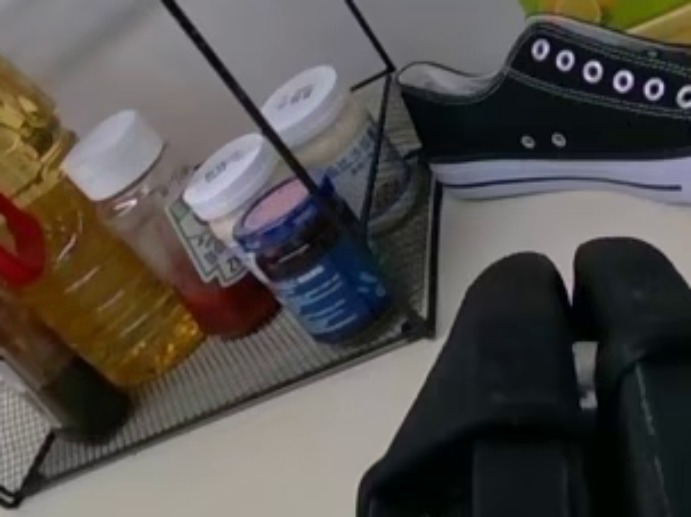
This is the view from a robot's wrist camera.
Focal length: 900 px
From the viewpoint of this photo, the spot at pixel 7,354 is 523 millimetres away.
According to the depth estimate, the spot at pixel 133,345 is 560 millimetres from the camera.
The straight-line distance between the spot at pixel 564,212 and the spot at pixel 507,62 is 84 millimetres.
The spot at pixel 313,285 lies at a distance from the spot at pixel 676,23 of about 239 millimetres.
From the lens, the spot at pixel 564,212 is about 458 millimetres away.
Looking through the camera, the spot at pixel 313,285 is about 454 millimetres away.
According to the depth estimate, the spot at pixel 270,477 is 448 millimetres from the camera.
